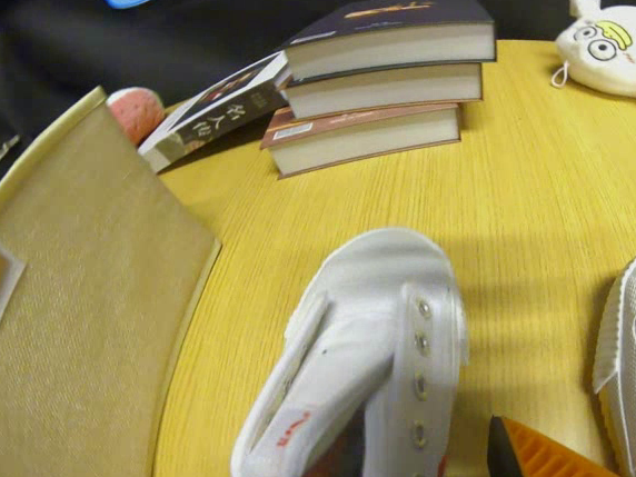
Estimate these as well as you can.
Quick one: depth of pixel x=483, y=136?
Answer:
11.0 in
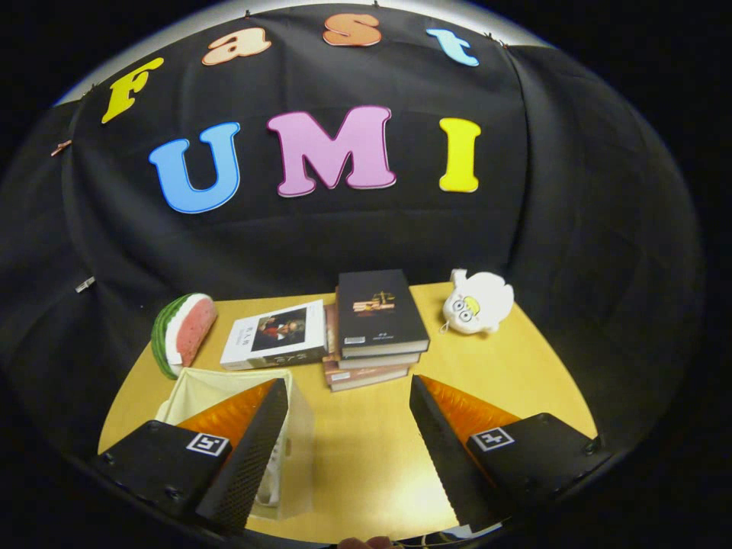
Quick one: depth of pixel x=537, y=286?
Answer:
36.2 in
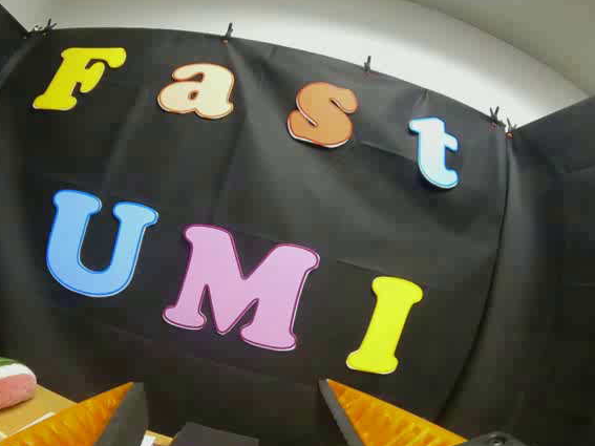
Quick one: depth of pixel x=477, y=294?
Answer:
38.9 in
